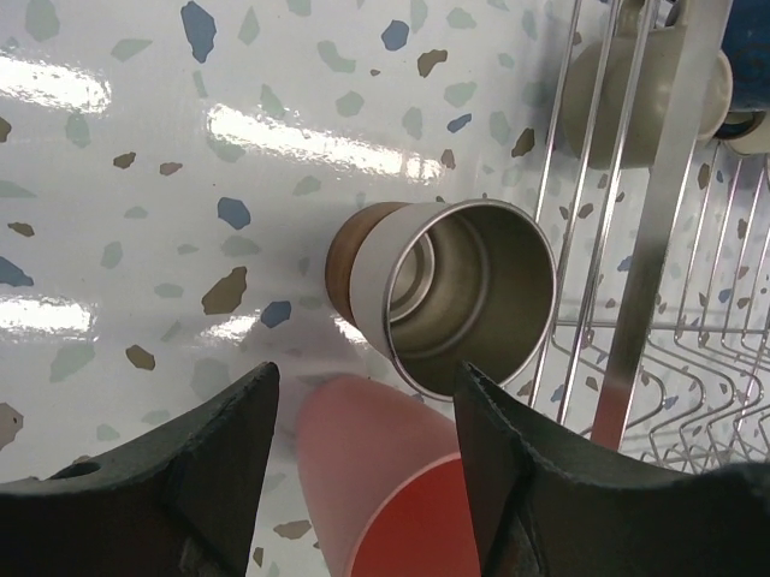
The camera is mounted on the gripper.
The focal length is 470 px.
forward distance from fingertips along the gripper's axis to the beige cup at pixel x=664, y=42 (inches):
5.5
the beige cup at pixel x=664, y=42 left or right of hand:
right
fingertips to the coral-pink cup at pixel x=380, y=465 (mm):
35
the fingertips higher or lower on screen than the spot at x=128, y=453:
higher
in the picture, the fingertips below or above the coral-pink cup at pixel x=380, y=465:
above
